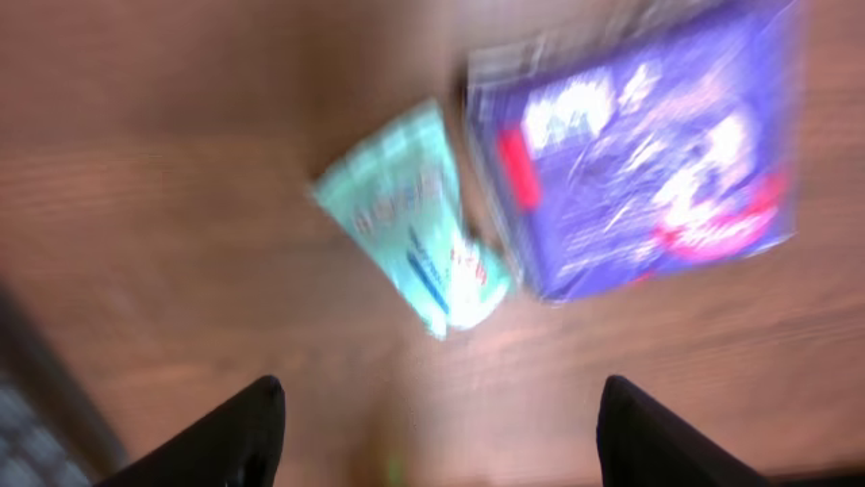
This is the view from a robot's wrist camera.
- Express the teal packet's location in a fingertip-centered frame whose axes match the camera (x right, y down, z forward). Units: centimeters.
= (-2.5, -6.5, 16.1)
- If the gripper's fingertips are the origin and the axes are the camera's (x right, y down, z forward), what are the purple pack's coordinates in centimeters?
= (9.3, -8.2, 10.9)
